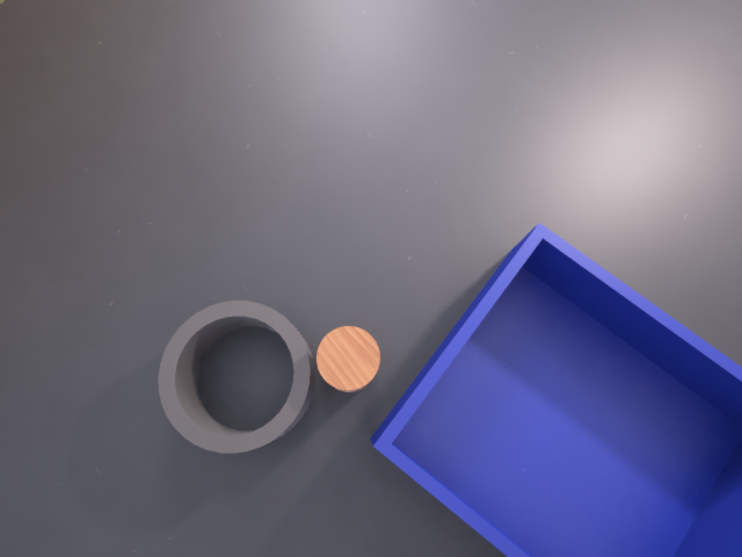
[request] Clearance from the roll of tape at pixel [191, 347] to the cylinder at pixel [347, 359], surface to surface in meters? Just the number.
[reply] 0.006
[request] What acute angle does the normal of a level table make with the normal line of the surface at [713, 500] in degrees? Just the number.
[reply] 89
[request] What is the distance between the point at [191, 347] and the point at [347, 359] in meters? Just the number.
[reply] 0.110
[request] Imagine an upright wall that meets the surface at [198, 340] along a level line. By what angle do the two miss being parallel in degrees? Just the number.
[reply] 0
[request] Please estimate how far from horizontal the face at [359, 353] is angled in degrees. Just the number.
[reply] 0
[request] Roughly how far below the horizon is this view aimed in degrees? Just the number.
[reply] 76
